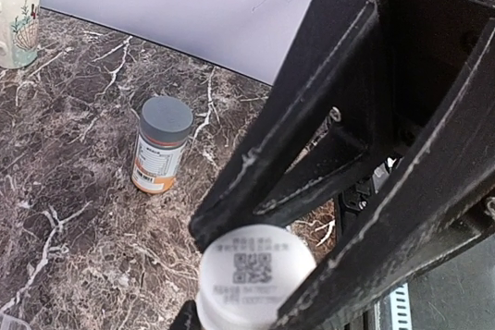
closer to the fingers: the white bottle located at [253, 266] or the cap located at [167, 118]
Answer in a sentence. For the white bottle located at [253, 266] versus the cap located at [167, 118], the item nearer the tool tip is the white bottle.
